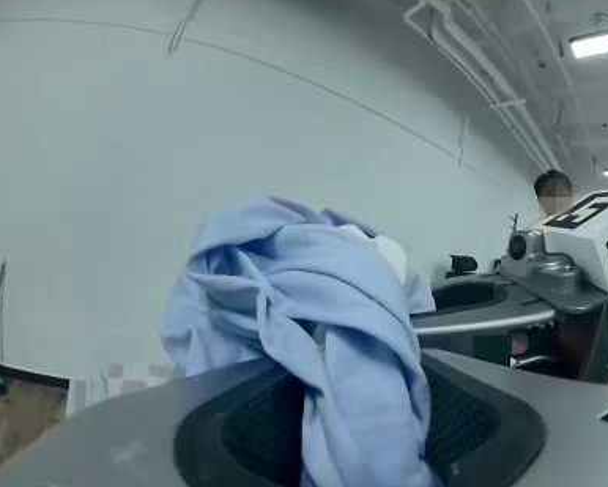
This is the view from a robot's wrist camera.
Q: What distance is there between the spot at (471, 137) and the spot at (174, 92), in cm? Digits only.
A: 280.3
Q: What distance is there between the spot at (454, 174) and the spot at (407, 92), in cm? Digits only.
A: 96.9
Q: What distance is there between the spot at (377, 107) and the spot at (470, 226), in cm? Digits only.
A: 172.3
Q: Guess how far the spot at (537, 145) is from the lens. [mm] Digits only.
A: 2046
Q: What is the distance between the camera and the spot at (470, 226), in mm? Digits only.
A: 2276
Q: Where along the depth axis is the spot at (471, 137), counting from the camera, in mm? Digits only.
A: 2115
